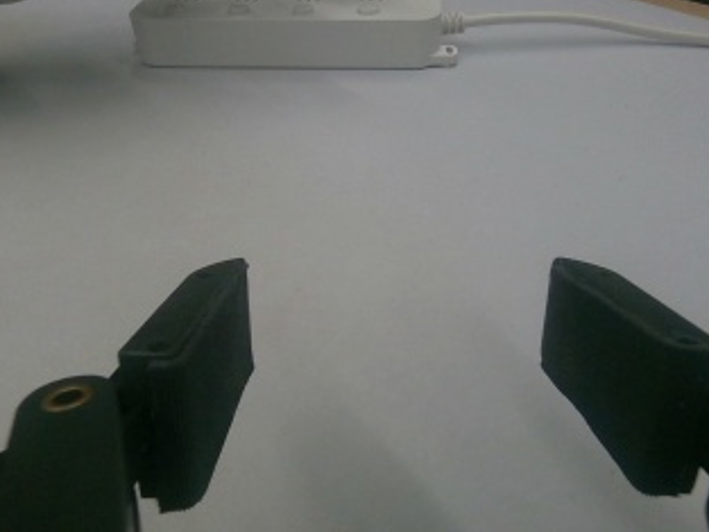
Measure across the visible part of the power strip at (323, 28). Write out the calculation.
Physical span ≈ 19.5 cm
Edge pixels: (134, 28), (440, 28)
Span in pixels = 440 - 134 = 306 px
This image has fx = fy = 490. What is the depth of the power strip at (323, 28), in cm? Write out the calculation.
Distance from the camera = focal length · physical span / span in pixels = 490 · 19.5 / 306 = 31.2 cm
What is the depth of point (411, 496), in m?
0.132
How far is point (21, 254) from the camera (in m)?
0.201
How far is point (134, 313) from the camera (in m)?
0.179
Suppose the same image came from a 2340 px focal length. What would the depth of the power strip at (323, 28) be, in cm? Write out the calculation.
Distance from the camera = focal length · physical span / span in pixels = 2340 · 19.5 / 306 = 149.1 cm
